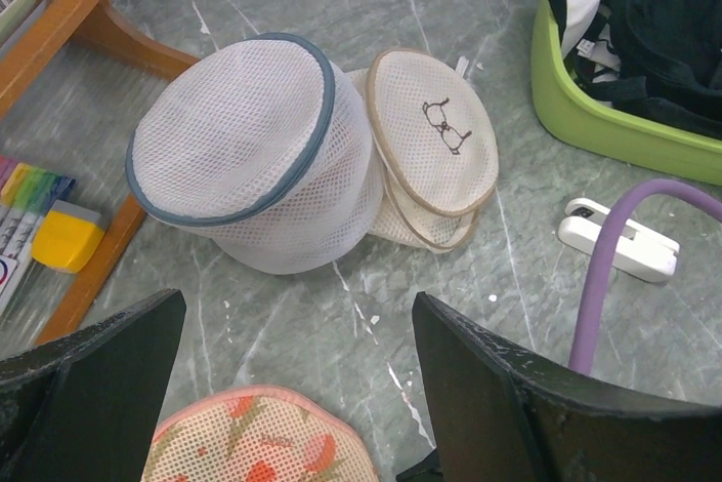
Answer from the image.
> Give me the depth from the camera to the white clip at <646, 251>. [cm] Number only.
39.9
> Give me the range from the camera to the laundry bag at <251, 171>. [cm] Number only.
28.9
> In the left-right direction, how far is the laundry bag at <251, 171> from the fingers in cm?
left 3.7
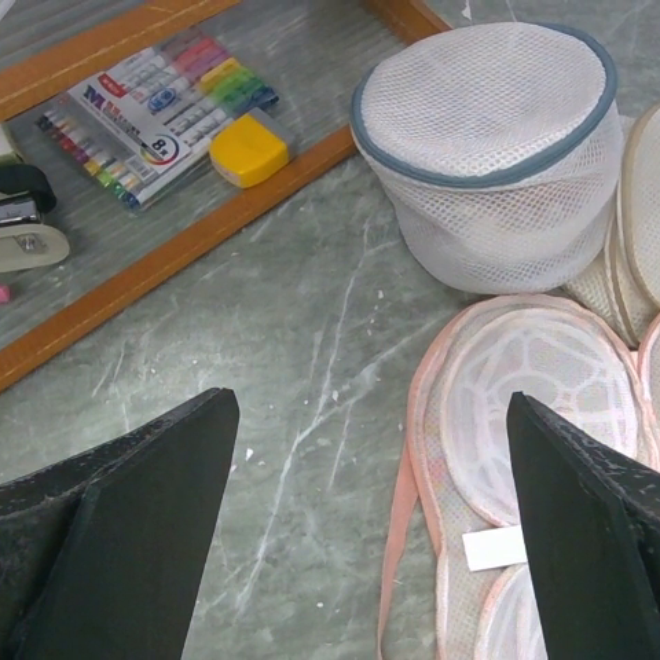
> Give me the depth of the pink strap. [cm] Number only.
38.6
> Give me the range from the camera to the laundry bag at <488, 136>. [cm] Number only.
35.8
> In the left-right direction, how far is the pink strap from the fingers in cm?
right 1.3
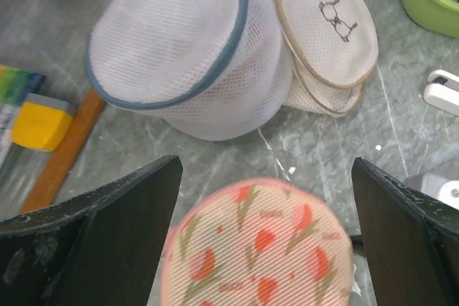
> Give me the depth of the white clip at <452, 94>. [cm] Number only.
41.1
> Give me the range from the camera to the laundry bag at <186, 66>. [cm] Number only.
27.0
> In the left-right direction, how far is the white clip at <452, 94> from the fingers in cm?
right 22.1
